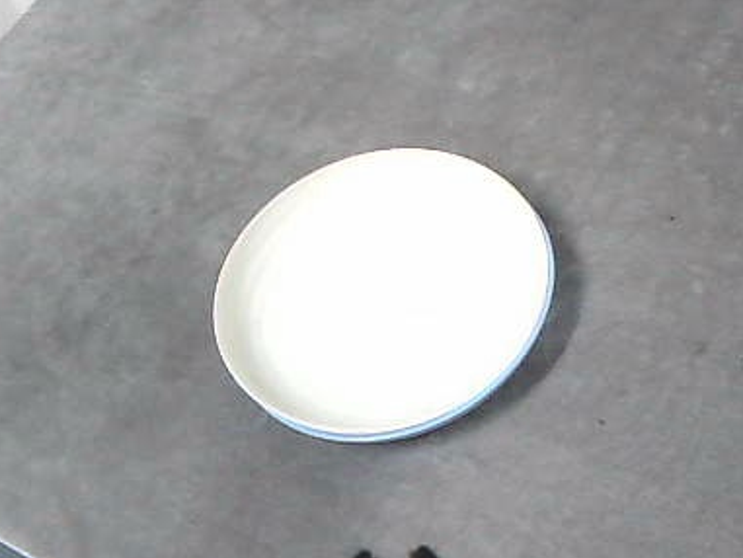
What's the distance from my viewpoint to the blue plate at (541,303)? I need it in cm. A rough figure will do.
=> 48 centimeters
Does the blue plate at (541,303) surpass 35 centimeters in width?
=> no
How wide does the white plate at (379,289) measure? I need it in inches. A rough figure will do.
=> 8 inches
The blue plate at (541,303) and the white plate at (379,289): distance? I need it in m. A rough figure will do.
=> 0.11 meters
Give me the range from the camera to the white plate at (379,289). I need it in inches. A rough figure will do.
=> 21 inches
